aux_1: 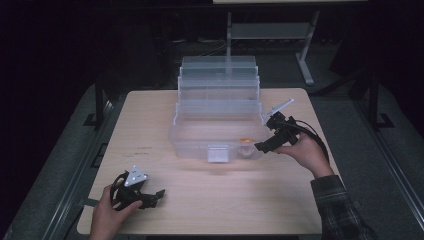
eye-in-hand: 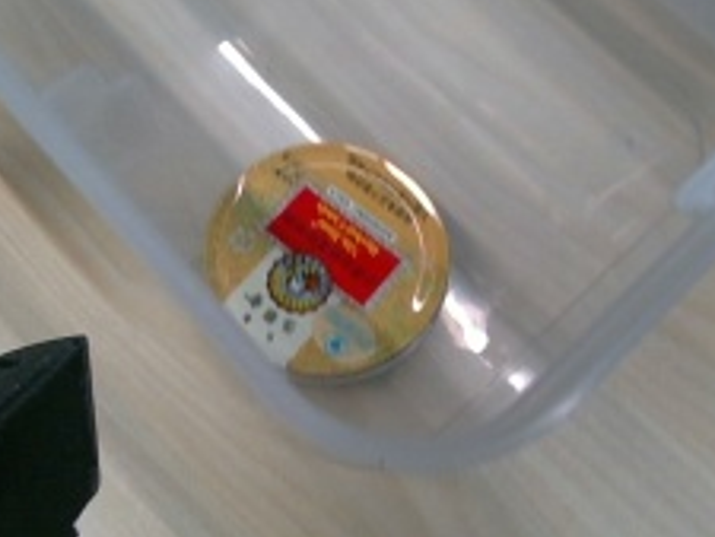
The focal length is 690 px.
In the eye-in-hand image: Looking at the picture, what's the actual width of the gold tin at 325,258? I'd put it at 0.073 meters.
